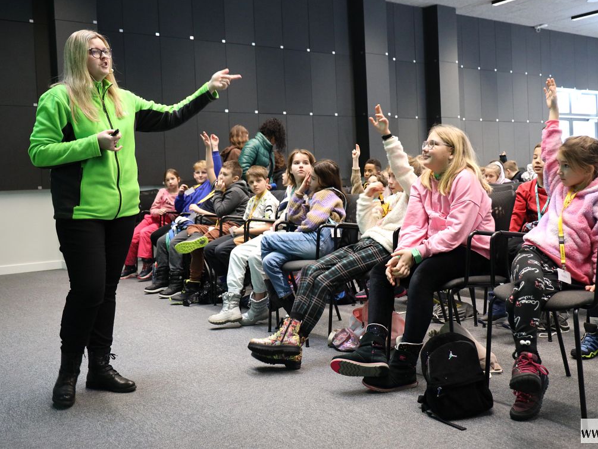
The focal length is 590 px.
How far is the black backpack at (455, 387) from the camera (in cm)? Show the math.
Edges: (456, 332), (456, 428)
Physical size ≈ 34.8 cm
Size in the image = 428 - 332 = 96 px
Distance = focal length · physical size / size in the image = 590 · 34.8 / 96 = 213.9 cm
